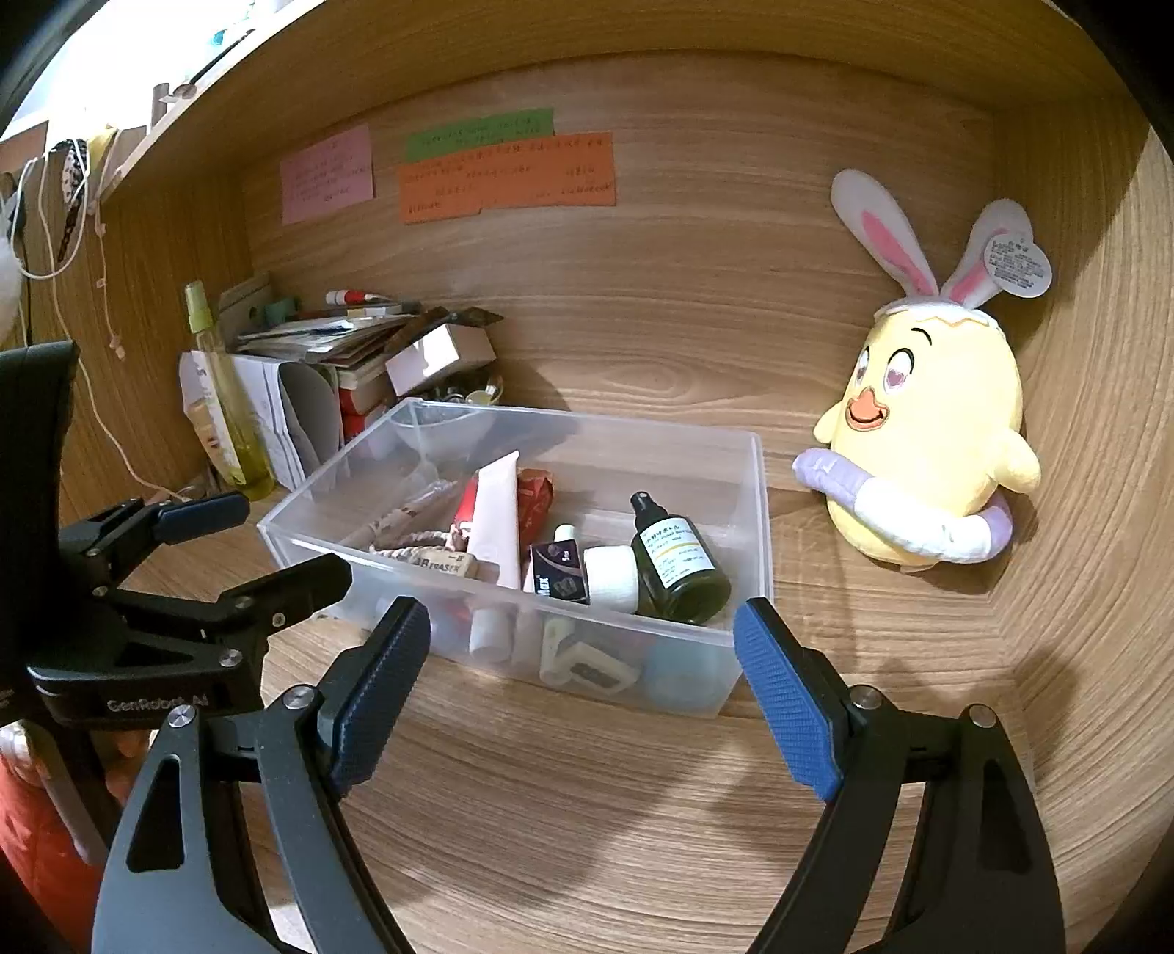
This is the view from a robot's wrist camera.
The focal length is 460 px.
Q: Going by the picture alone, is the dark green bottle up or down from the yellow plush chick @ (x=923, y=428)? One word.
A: Down
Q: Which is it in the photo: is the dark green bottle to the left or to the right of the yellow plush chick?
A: Left
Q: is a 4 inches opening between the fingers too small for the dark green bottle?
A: No
